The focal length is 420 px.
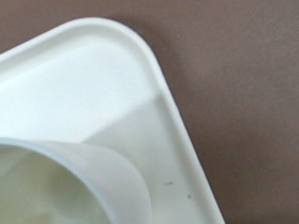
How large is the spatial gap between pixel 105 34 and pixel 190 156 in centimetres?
6.8

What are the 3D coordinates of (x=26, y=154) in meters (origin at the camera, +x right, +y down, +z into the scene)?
(-0.053, 0.018, 0.182)

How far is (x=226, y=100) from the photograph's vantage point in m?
0.19

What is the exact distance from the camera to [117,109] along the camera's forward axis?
7.69 inches

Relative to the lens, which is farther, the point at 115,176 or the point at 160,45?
the point at 160,45

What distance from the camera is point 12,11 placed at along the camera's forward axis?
8.17 inches

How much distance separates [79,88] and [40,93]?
0.066ft

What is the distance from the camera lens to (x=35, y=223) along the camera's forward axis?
195 mm

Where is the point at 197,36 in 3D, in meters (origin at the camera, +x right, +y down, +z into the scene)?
(0.023, -0.035, 0.191)

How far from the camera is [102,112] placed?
197 millimetres

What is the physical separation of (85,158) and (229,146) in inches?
2.63

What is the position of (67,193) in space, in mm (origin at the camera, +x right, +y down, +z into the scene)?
(-38, 38, 199)

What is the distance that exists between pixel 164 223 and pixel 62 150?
61mm

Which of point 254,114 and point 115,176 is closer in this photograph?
point 115,176

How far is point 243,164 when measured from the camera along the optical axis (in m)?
0.19

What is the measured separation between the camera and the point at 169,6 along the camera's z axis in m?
0.19

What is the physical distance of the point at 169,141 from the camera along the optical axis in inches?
7.54

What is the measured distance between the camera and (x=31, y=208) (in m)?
0.19

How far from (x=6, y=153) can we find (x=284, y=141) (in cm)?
11.9

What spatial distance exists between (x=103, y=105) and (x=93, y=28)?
36 mm

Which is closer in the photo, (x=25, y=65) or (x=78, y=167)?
(x=78, y=167)
